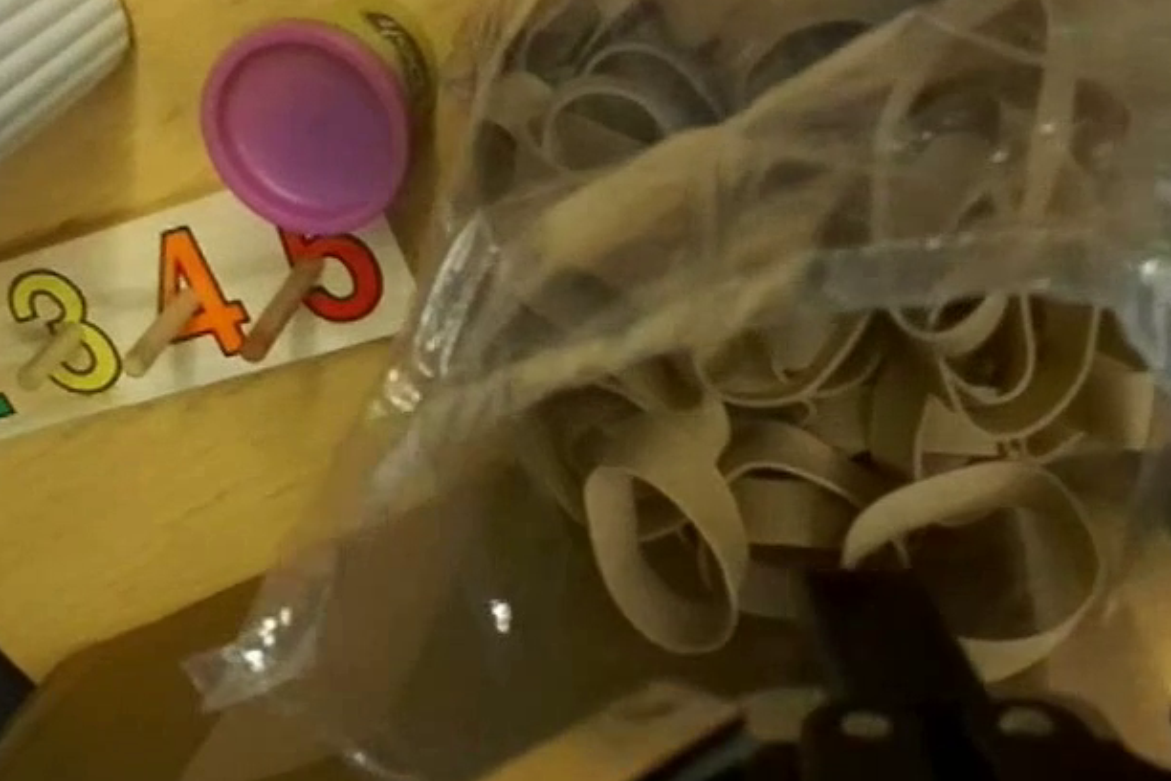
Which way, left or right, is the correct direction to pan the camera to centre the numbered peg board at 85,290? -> Left
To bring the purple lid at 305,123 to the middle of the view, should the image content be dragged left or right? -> Right
